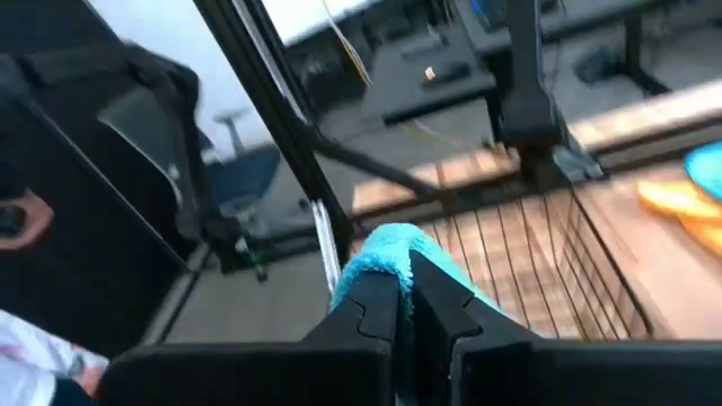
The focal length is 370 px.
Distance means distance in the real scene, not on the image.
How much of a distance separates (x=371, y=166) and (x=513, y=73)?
0.836 feet

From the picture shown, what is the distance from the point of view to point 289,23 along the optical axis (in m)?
2.86

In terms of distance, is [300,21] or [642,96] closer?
[642,96]

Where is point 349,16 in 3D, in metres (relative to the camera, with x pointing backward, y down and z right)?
(-2.917, -1.503, -0.150)

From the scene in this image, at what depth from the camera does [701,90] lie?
66.9 centimetres

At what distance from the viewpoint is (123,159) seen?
6.798 ft

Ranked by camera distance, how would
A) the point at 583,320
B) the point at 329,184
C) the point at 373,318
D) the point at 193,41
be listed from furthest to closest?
1. the point at 193,41
2. the point at 329,184
3. the point at 583,320
4. the point at 373,318

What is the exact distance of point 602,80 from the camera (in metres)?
2.41

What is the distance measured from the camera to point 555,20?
0.82 m

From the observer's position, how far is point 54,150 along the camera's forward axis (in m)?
1.76

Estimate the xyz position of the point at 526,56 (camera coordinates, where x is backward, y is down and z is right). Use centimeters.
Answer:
(-50.5, -20.5, 21.9)

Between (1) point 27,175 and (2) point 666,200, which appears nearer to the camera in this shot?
(2) point 666,200

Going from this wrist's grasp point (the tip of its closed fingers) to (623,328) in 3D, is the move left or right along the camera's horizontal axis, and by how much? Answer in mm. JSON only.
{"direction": "right", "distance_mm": 273}

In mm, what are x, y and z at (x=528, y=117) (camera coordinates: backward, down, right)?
(-524, -124, 230)

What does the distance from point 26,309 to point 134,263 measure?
52.8cm

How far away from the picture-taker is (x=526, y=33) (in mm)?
495

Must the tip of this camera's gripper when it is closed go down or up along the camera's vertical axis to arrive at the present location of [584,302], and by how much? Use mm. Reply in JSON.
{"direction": "down", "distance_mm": 101}

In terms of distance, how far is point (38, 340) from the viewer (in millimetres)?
1150

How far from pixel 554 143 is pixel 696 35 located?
288.9 centimetres

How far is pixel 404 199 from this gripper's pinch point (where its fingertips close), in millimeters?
625

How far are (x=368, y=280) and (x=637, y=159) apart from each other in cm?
67.2

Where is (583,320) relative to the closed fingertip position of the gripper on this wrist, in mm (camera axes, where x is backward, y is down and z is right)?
(-319, 118, 243)

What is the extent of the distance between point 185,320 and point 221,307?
0.24 m

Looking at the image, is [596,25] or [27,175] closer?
[596,25]

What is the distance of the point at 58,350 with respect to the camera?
119.7 centimetres

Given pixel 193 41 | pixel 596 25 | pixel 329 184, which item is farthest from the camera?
pixel 193 41

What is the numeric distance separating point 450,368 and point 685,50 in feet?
10.60
